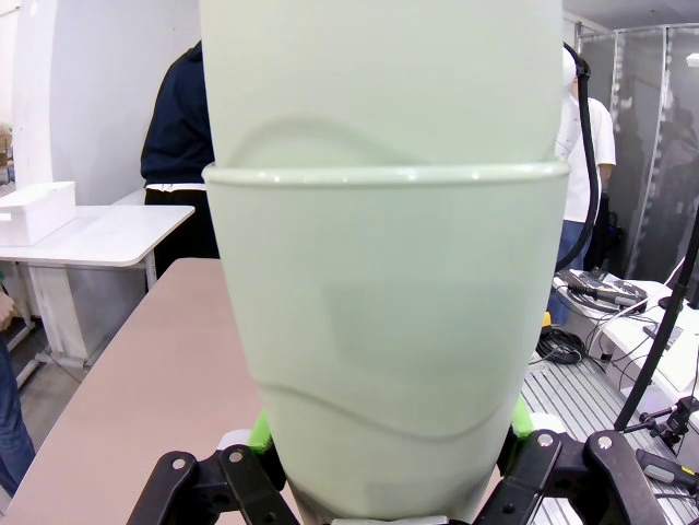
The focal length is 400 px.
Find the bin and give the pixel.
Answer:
(34, 211)

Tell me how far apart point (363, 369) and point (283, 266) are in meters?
0.02

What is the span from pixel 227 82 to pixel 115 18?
2.51 metres

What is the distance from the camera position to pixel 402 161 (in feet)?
0.20

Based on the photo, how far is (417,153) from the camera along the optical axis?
60mm

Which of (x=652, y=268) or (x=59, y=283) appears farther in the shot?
(x=652, y=268)

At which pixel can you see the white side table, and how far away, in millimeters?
(98, 235), 1114 millimeters

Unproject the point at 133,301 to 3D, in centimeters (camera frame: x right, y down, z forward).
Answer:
(-146.8, 20.5, 238.3)

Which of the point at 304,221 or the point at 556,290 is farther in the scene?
the point at 556,290

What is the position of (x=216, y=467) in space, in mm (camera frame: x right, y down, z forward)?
(-37, 53, 94)

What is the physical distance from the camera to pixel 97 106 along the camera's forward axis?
1.73m

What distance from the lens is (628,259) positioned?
8.985 ft

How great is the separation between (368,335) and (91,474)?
1.599ft

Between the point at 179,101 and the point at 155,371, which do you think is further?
the point at 179,101

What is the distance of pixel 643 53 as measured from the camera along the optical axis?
2.26 meters

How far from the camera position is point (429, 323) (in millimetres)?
68

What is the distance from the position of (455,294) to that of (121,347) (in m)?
0.70

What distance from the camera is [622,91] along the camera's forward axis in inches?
103.72

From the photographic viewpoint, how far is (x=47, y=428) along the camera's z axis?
4.319ft
